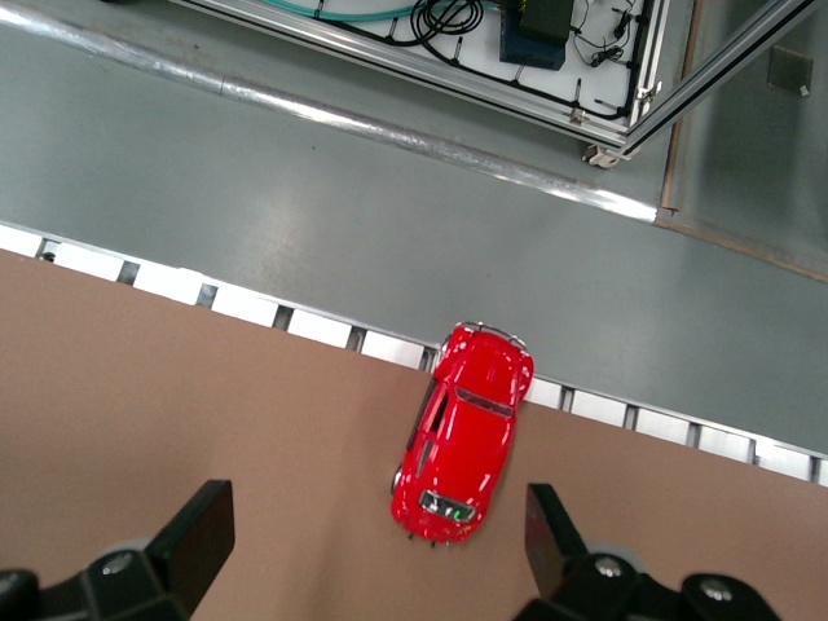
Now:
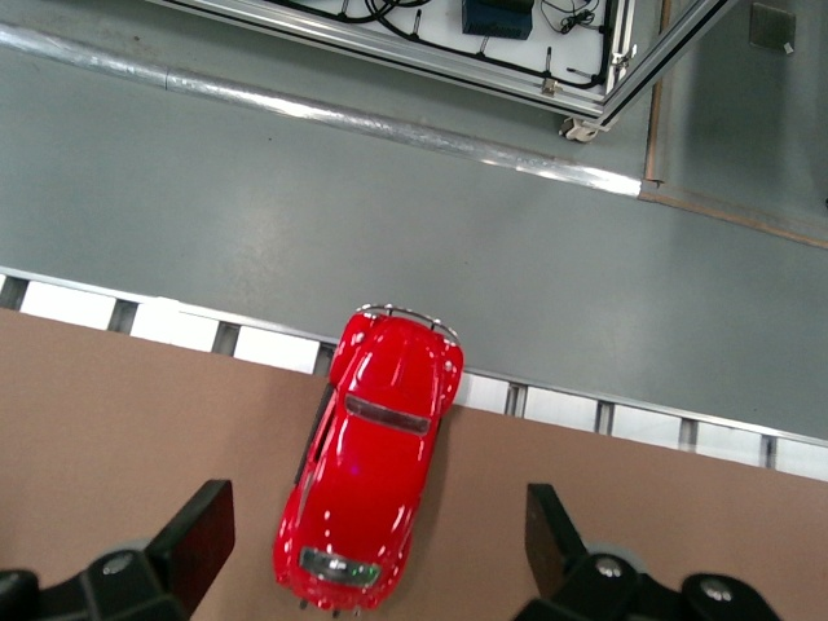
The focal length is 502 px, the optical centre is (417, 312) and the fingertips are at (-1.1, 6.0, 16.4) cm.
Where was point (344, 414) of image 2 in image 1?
[454, 400]
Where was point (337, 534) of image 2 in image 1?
[446, 485]
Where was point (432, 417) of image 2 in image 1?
[513, 407]
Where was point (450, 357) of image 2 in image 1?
[526, 364]
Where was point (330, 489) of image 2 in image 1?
[444, 452]
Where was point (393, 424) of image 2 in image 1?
[488, 410]
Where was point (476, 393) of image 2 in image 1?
[537, 392]
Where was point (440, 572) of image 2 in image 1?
[506, 523]
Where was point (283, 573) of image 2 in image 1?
[401, 511]
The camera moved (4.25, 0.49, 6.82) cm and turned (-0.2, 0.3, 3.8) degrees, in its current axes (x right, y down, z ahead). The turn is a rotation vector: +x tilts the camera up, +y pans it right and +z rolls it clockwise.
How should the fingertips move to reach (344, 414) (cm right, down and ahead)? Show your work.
Match in image 1: (454, 400)
Lens distortion: small
Without the rotation = (454, 400) rotated by (0.2, -0.3, -3.8) degrees = (457, 396)
Shift in x = 457 - 344 = 113 px
Pixels from centre = 457 - 417 = 40 px
Depth = (focal length × move right - pixels from centre × move ahead) / shift = (502 × 4.25 - 40 × 6.82) / 113 = (2133.5 - 272.8) / 113 = 1860.7 / 113 = 16.5 cm
Right of the camera = (x - centre x) × depth / focal length = (344 - 417) × 16.5 / 502 = -2.4 cm
Down from the camera = (y - centre y) × depth / focal length = (414 - 312) × 16.5 / 502 = 3.4 cm
Offset = (right, down, depth) - fingertips = (-2.4, 3.4, 16.5) - (-1.1, 6.0, 16.4) = (-1.3, -2.6, 0.1) cm
Would the fingertips close on that exact spot? no
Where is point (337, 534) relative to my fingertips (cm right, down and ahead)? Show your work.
Match in image 1: (446, 485)
Lens distortion: small
Without the rotation = (446, 485) rotated by (0.2, -0.3, -3.8) degrees = (455, 481)
Shift in x = 455 - 337 = 118 px
Pixels from centre = 455 - 417 = 38 px
Depth = (focal length × move right - pixels from centre × move ahead) / shift = (502 × 4.25 - 38 × 6.82) / 118 = (2133.5 - 259.16) / 118 = 1874.34 / 118 = 15.9 cm
Right of the camera = (x - centre x) × depth / focal length = (337 - 417) × 15.9 / 502 = -2.5 cm
Down from the camera = (y - centre y) × depth / focal length = (534 - 312) × 15.9 / 502 = 7.0 cm
Offset = (right, down, depth) - fingertips = (-2.5, 7.0, 15.9) - (-1.1, 6.0, 16.4) = (-1.4, 1.0, -0.5) cm
Would the fingertips close on that exact spot? yes
